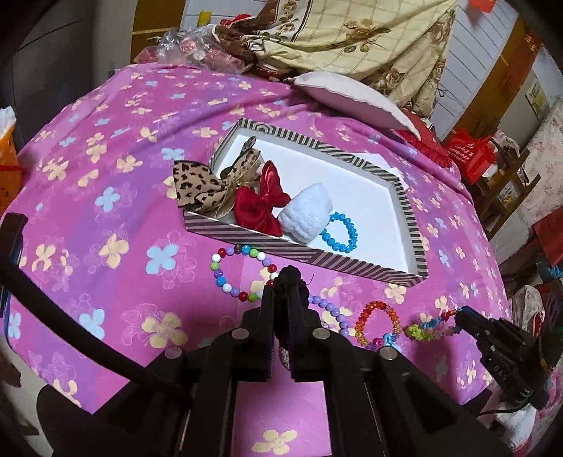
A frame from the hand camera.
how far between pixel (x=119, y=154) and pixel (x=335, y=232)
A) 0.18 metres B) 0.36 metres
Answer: B
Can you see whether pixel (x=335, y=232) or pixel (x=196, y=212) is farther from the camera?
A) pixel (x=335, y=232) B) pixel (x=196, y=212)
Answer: A
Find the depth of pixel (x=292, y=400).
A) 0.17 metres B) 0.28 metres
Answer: A
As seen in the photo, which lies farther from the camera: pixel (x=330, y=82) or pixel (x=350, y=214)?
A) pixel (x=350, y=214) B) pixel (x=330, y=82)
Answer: B
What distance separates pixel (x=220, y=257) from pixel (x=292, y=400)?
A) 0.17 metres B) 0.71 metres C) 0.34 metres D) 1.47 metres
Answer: A
